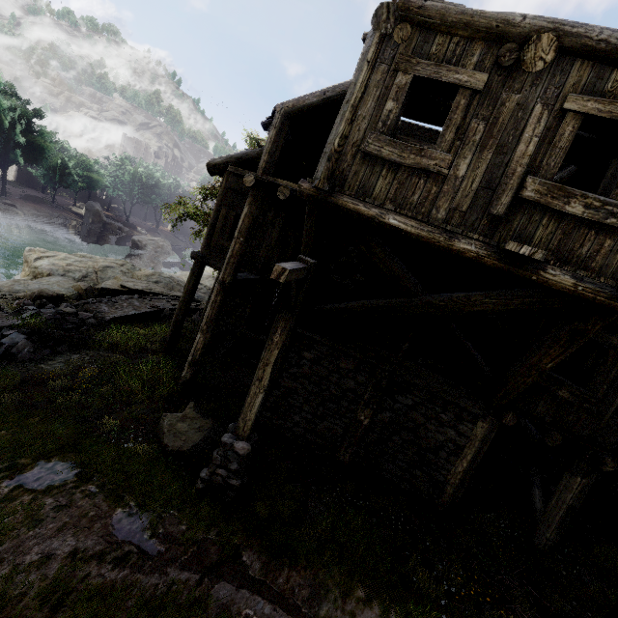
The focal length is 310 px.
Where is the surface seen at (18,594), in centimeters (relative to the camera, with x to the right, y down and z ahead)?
(-337, 331, 359)

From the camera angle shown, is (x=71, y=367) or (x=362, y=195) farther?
(x=71, y=367)

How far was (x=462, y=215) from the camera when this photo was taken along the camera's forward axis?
4.60m

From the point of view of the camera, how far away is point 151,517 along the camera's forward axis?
4922mm

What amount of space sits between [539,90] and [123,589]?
859 cm

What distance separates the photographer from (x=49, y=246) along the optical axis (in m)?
33.0

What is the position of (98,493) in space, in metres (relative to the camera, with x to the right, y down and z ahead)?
(-3.45, 3.03, 5.06)

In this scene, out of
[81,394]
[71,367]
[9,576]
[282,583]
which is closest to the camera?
[9,576]

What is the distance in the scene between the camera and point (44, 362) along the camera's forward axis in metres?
9.39

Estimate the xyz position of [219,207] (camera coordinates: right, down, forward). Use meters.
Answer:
(-3.11, -3.55, 10.77)

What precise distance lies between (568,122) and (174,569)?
8.14 meters

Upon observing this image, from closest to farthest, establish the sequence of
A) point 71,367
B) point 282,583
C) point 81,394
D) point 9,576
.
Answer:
point 9,576 → point 282,583 → point 81,394 → point 71,367

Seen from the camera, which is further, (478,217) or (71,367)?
(71,367)

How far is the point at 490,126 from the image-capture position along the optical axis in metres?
4.42

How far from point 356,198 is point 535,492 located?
856 centimetres

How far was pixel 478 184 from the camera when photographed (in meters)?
4.48

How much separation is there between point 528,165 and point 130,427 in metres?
9.05

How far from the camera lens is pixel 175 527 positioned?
15.9 feet

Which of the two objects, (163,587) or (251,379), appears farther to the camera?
(251,379)

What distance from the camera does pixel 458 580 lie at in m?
5.53

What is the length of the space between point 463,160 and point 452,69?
130 cm

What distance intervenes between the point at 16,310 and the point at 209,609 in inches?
541

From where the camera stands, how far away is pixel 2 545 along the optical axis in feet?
13.3
